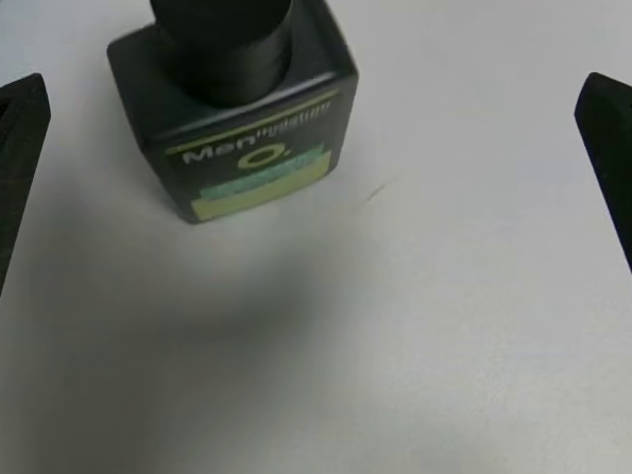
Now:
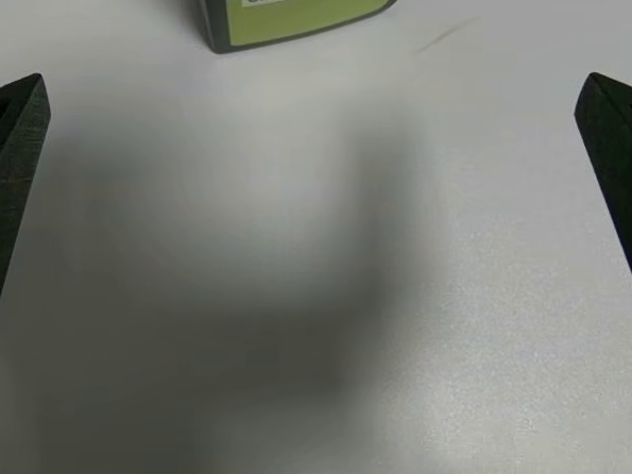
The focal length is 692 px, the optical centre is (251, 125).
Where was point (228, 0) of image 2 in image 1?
[193, 202]
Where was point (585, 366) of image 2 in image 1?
[507, 471]
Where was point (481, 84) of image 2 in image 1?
[409, 233]
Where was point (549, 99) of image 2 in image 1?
[465, 241]
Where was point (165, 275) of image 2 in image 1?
[161, 423]
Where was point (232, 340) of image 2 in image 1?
out of view
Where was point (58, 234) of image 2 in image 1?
[71, 394]
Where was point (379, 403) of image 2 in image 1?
out of view
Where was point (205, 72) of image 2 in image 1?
[181, 242]
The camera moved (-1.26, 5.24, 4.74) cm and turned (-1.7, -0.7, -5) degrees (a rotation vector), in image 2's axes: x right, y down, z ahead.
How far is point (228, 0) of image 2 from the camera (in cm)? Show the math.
In image 1: (193, 202)
Lens distortion: small
Without the rotation = (193, 202) rotated by (1.7, 0.7, 5) degrees = (196, 176)
Disparity in y = 176 - 0 = 176 px
Pixels from centre = 176 - 125 = 51 px
Depth = (focal length · move down - pixels from centre · move ahead) / disparity = (692 · 5.24 - 51 · 4.74) / 176 = (3626.08 - 241.74) / 176 = 3384.34 / 176 = 19.2 cm
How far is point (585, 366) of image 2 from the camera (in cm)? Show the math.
In image 1: (507, 471)
Lens distortion: small
Without the rotation = (507, 471) rotated by (1.7, 0.7, 5) degrees = (483, 468)
Disparity in x = 483 - 585 = -102 px
Pixels from centre = 483 - 251 = 232 px
Depth = (focal length · move right - pixels from centre · move ahead) / disparity = (692 · (-1.26) - 232 · 4.74) / (-102) = (-871.92 - 1099.68) / (-102) = -1971.6 / (-102) = 19.3 cm
